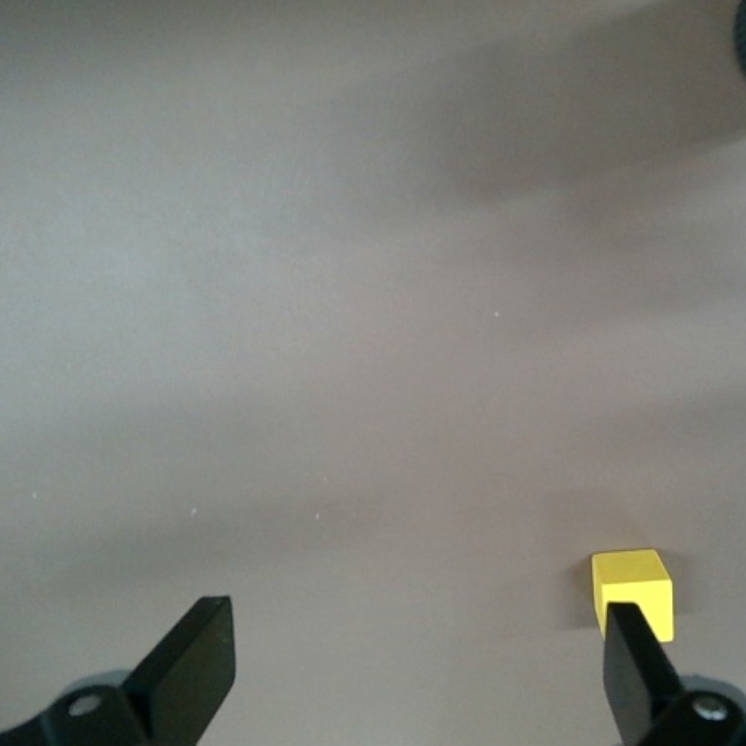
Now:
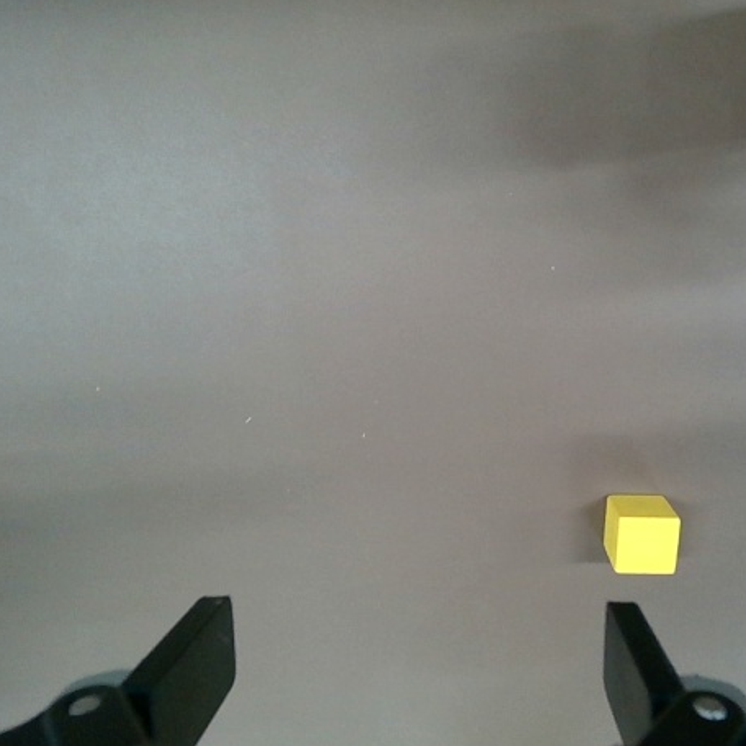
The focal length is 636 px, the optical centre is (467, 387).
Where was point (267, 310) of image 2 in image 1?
[196, 392]
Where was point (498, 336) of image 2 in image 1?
[447, 393]
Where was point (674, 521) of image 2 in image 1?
[666, 582]
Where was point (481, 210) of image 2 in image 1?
[410, 259]
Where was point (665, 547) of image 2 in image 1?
[658, 610]
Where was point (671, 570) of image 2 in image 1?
[668, 635]
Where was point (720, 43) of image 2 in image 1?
[653, 41]
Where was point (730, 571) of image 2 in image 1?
[743, 624]
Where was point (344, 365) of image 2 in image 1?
[286, 442]
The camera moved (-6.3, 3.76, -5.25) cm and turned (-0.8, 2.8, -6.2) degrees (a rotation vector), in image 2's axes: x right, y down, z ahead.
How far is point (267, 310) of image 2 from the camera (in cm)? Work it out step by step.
In image 1: (196, 392)
Lens distortion: small
Corrected for the turn = (196, 392) rotated by (0.8, -2.8, 6.2) degrees = (160, 351)
Shift in x = 160 - 267 = -107 px
Pixels from centre = 160 - 467 = -307 px
Depth = (focal length × move right - pixels from centre × move ahead) / shift = (636 × (-6.3) - (-307) × (-5.25)) / (-107) = (-4006.8 - 1611.75) / (-107) = -5618.55 / (-107) = 52.5 cm
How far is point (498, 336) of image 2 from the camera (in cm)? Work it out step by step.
In image 1: (447, 393)
Lens distortion: small
Corrected for the turn = (447, 393) rotated by (0.8, -2.8, 6.2) degrees = (416, 380)
Shift in x = 416 - 498 = -82 px
Pixels from centre = 416 - 467 = -51 px
Depth = (focal length × move right - pixels from centre × move ahead) / shift = (636 × (-6.3) - (-51) × (-5.25)) / (-82) = (-4006.8 - 267.75) / (-82) = -4274.55 / (-82) = 52.1 cm
